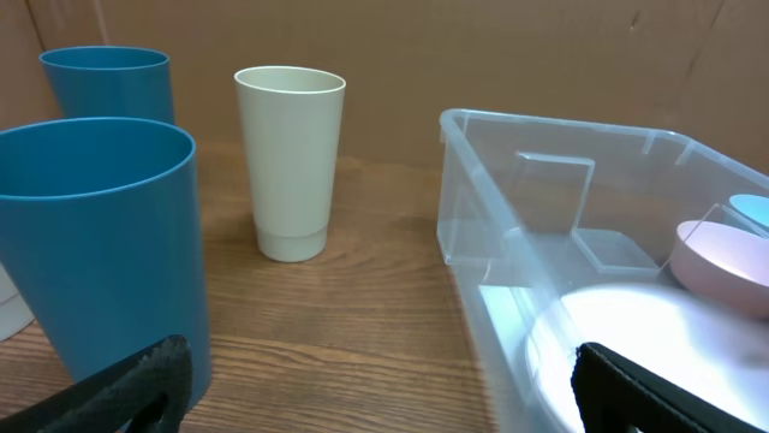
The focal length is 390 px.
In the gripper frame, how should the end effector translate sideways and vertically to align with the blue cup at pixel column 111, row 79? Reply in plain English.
The alignment correction needed for the blue cup at pixel column 111, row 79 in the gripper's own frame is 20.6 cm left and 3.7 cm up.

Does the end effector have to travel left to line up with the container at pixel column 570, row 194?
no

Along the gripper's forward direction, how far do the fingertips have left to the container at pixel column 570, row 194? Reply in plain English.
The approach-axis offset between the TCP and the container at pixel column 570, row 194 is 33.8 cm.

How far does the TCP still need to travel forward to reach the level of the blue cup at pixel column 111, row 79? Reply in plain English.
Along the tool axis, the blue cup at pixel column 111, row 79 sits beyond the tool tip by 23.5 cm.

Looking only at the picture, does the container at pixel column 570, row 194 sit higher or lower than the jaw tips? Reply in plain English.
The container at pixel column 570, row 194 is higher in the picture.

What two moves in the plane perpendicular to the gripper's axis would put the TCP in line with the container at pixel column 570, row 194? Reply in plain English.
To line the gripper up with the container at pixel column 570, row 194 in its own frame, it should move 20.9 cm right and 9.8 cm down.

